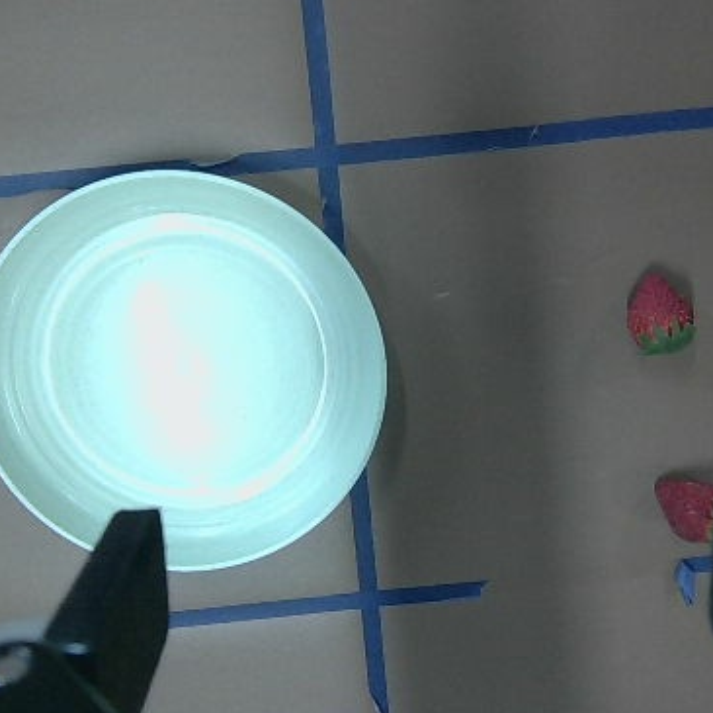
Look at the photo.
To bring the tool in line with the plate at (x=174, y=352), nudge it left.
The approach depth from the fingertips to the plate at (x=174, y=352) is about 11 in.
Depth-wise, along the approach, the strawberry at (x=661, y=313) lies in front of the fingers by 11 in.
